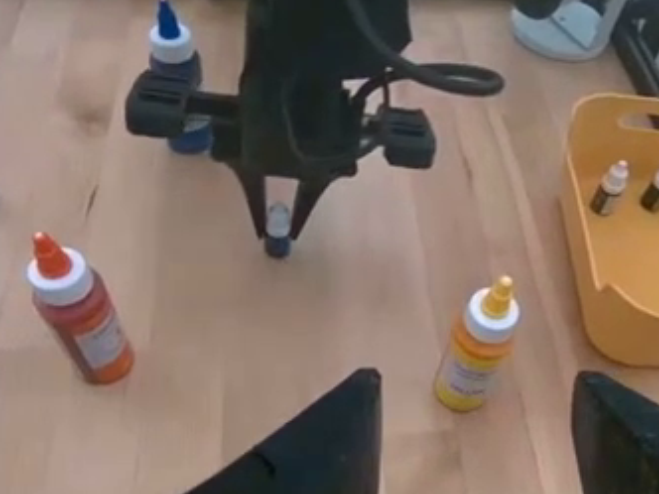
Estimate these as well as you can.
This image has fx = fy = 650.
### If I tell you to grab whichever is farther left in the image, which do you take, the orange bottle at <72, 296> or the yellow bottle at <479, 352>?
the orange bottle

### Where would you grab the yellow bottle at <479, 352>, its left or right side, to pull it in toward the middle of the image?
left

### Viewed in portrait after an anticlockwise quarter-turn, does the orange bottle at <72, 296> lie toward the bottom or top?
bottom

